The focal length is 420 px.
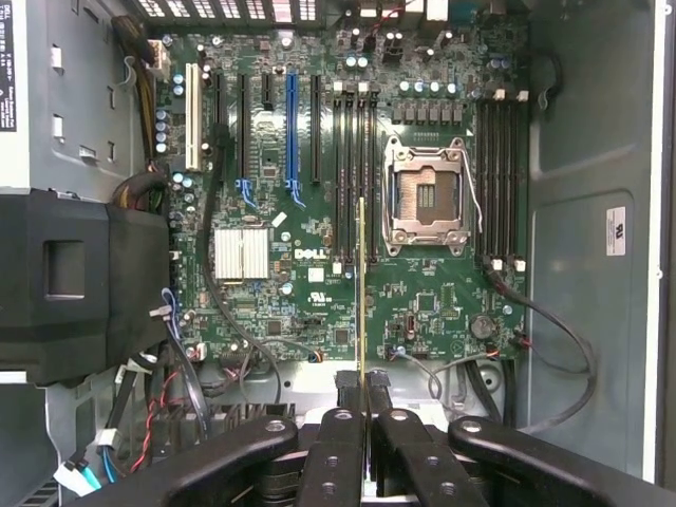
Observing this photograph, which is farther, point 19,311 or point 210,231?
point 210,231

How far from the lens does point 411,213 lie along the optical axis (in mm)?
360

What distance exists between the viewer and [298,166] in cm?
35.6

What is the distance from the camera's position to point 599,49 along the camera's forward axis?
0.279 metres

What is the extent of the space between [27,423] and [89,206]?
19.7 centimetres

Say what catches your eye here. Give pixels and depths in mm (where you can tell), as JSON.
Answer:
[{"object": "long thin green ram stick", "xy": [361, 284]}, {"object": "green motherboard", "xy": [424, 305], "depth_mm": 366}]

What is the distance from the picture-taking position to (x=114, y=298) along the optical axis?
0.249 metres

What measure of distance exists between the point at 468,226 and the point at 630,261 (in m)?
0.133

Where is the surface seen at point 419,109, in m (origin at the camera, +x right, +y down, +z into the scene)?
(0.071, -0.128, 0.355)

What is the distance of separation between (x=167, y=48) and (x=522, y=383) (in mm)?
428

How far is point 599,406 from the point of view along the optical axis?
276mm

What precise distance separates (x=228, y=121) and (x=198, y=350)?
0.644ft

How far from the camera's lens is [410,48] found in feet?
1.177

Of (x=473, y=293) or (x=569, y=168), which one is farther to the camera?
(x=473, y=293)

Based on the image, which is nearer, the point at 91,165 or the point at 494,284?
the point at 91,165

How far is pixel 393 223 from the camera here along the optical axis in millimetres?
357

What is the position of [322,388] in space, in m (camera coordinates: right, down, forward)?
(-0.013, 0.116, 0.373)

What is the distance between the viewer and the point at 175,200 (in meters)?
0.354
